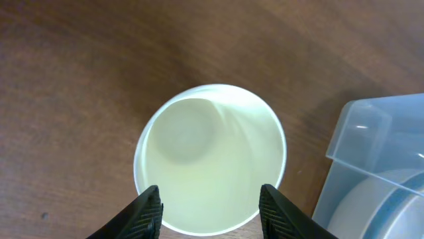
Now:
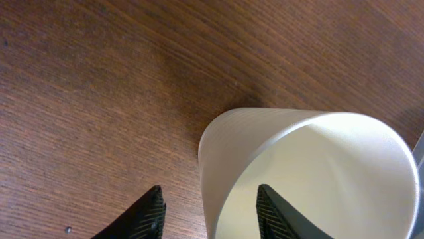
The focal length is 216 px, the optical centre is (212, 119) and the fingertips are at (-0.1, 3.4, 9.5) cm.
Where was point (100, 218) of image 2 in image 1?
[73, 204]
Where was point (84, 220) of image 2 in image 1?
[59, 207]
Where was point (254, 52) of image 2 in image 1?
[193, 61]
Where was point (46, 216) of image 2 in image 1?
[23, 205]
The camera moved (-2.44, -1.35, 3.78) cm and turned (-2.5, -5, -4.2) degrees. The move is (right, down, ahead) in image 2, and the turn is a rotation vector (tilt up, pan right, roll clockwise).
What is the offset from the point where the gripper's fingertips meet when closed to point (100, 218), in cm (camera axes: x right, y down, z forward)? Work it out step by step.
In image 1: (73, 204)
Lens distortion: small
Corrected for the turn = (73, 204) rotated by (2.5, 5, 4.2) degrees = (95, 180)
Shift in y = 180 - 218 = -38 px
Pixels from centre = 180 - 119 = 61 px
Depth = (focal length · move down - pixels from centre · move ahead) / shift = (216 · (-1.35) - 61 · 3.78) / (-38) = (-291.6 - 230.58) / (-38) = -522.18 / (-38) = 13.7 cm
Right of the camera ≈ -7.2 cm
Down from the camera ≈ 6.4 cm
From the fingertips = (right, down, depth) - fingertips = (-7.2, 6.4, 13.7) - (-0.1, 3.4, 9.5) = (-7.1, 3.0, 4.2) cm
Would the fingertips close on that exact spot? no
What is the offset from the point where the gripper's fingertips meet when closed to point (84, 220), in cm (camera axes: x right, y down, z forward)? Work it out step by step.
In image 1: (59, 207)
Lens distortion: small
Corrected for the turn = (59, 207) rotated by (2.5, 5, 4.2) degrees = (83, 182)
Shift in y = 182 - 220 = -38 px
Pixels from centre = 182 - 119 = 63 px
Depth = (focal length · move down - pixels from centre · move ahead) / shift = (216 · (-1.35) - 63 · 3.78) / (-38) = (-291.6 - 238.14) / (-38) = -529.74 / (-38) = 13.9 cm
Right of the camera ≈ -8.4 cm
Down from the camera ≈ 6.6 cm
From the fingertips = (right, down, depth) - fingertips = (-8.4, 6.6, 13.9) - (-0.1, 3.4, 9.5) = (-8.3, 3.2, 4.4) cm
Would the fingertips close on that exact spot? no
